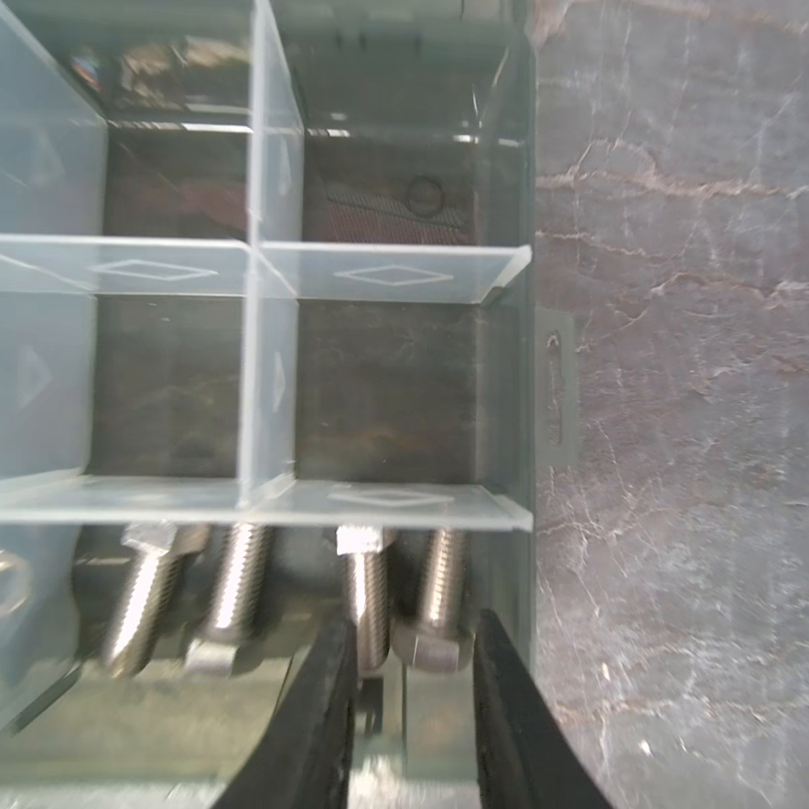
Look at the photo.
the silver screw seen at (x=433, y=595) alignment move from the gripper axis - 1 cm to the right; 4 cm down.
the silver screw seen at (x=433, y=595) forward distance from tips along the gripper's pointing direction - 4 cm.
